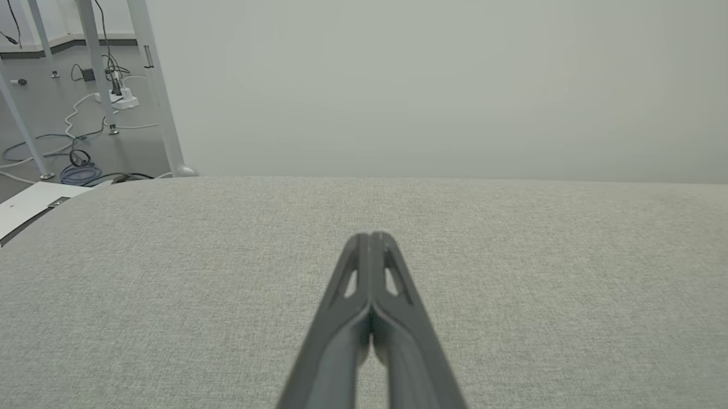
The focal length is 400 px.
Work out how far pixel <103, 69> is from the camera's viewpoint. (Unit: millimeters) I'd say 1413 mm.
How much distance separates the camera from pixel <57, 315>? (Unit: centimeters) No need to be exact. The depth is 28 cm.
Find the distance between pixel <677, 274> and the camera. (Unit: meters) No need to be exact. 0.32 m from the camera.
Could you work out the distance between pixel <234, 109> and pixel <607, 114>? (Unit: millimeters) It comes to 613 mm.
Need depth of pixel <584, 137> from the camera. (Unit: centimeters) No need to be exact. The camera is 67 cm from pixel <584, 137>.
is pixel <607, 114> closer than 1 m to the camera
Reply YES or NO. YES
